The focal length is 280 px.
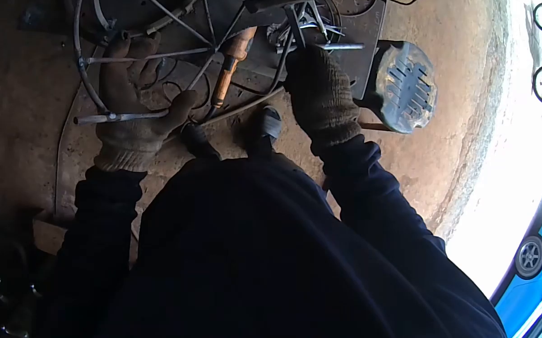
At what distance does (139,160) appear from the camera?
0.29 metres

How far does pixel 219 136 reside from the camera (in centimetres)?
123.4

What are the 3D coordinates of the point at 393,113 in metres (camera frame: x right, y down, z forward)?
(0.435, -0.192, 0.891)

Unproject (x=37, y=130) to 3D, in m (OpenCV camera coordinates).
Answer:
(-1.175, -0.221, 1.041)

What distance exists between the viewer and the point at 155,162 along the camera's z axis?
47.65 inches

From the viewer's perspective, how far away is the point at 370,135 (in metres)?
1.42

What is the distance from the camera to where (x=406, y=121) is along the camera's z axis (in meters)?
0.91

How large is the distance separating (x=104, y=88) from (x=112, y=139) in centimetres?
5.9

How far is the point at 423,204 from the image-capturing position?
1.81 metres

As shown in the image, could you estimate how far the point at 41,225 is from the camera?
104.1cm

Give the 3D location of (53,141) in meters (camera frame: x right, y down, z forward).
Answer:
(-1.067, -0.154, 1.072)

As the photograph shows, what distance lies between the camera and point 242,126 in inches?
48.85

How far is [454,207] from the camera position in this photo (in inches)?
79.60
